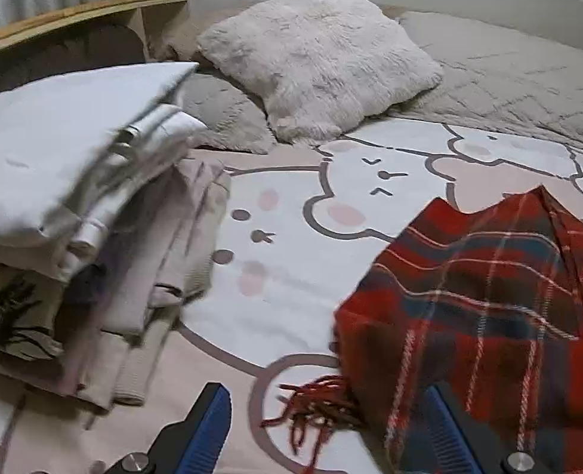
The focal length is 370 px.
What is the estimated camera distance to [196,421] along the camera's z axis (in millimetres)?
86

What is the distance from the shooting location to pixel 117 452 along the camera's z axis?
20.2 centimetres

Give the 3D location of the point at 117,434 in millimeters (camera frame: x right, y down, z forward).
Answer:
(-128, 134, 213)

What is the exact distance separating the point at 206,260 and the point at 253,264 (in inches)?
1.98

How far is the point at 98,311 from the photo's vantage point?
252mm

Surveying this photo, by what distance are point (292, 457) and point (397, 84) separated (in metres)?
0.651

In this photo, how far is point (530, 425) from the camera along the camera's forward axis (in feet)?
0.546

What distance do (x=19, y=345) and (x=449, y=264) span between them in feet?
1.096

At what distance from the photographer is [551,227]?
0.277 metres

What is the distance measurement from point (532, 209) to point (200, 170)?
35.2 centimetres

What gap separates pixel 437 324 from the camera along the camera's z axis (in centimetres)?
23.2

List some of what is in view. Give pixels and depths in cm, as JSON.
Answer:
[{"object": "plaid scarf", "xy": [520, 328], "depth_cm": 21.1}]

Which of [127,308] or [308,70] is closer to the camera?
[127,308]

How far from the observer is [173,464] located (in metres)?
0.069

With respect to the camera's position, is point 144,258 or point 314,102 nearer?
point 144,258

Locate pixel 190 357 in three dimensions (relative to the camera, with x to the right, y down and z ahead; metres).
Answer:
(-0.083, 0.095, 0.277)

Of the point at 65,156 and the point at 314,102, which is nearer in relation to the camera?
the point at 65,156

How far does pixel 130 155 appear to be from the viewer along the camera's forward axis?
0.245 meters
